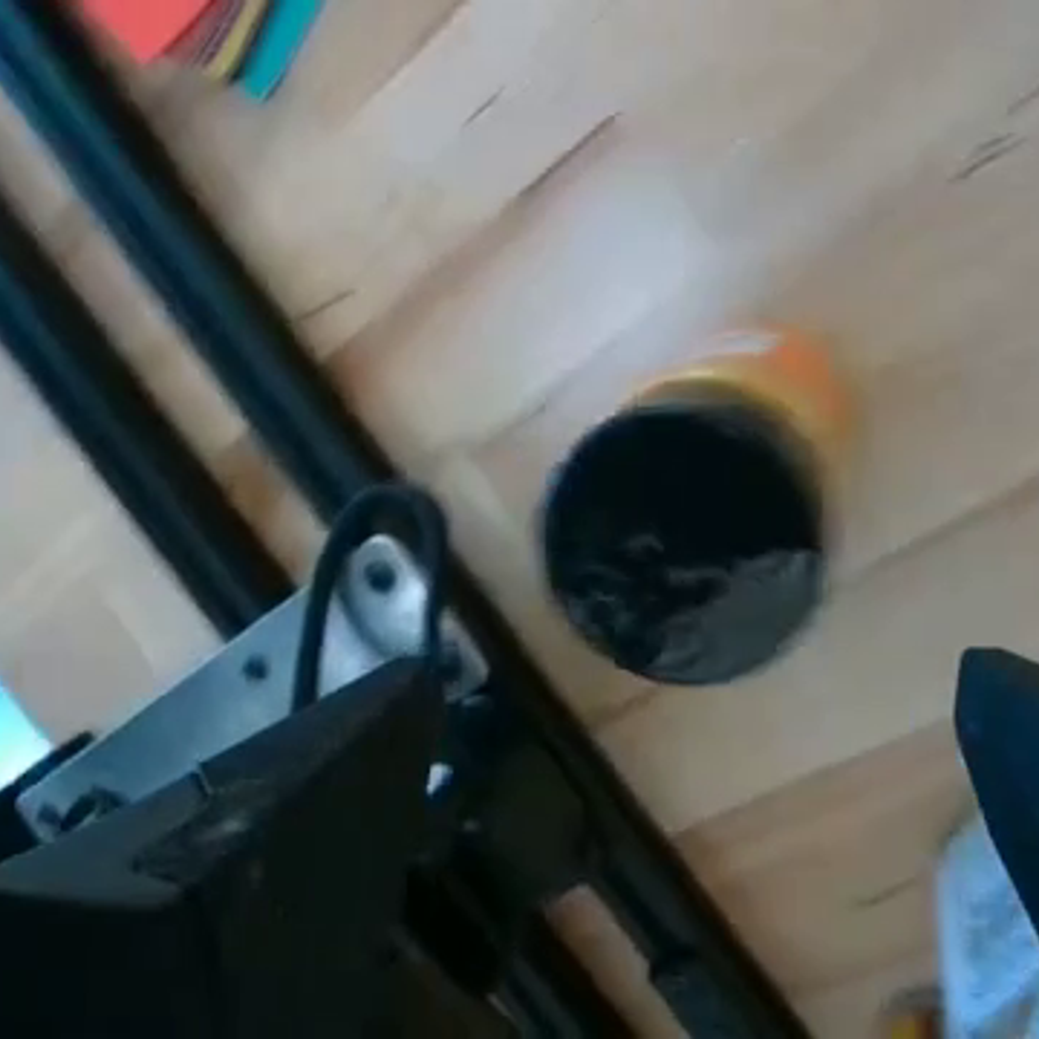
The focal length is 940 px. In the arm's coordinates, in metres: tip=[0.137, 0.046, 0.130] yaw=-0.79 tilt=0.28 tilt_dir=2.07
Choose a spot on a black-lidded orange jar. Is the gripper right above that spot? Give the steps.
Black-lidded orange jar: pixel (685, 535)
Going straight down, the gripper lands at: (728, 590)
Offset right in the image ≈ -0.007 m
Offset up in the image ≈ 0.008 m
Image right, in the arm's axes = (cos(yaw), sin(yaw)) = (cos(-0.79), sin(-0.79)) = (0.704, -0.710)
Image up, in the arm's axes = (-sin(yaw), cos(yaw)) = (0.710, 0.704)
Move = offset right × image right + offset up × image up = -0.007 × (0.704, -0.710) + 0.008 × (0.710, 0.704) = (0.001, 0.011) m
Goal = tip + move = (0.137, 0.046) + (0.001, 0.011) = (0.138, 0.057) m
Distance to move = √(0.001² + 0.011²) = 0.011 m
Lined up (within 0.02 m)? 0.011 < 0.02, so yes
